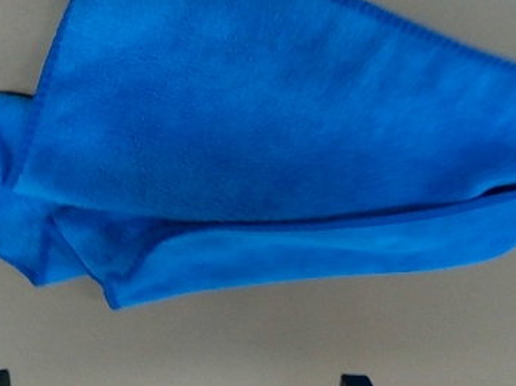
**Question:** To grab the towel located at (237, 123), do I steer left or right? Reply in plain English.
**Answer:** Right, as far as I can tell.

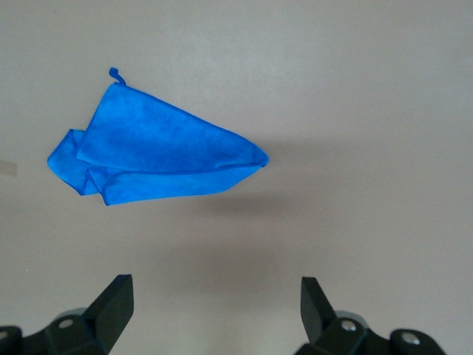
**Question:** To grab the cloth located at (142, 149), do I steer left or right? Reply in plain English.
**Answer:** Left, as far as I can tell.

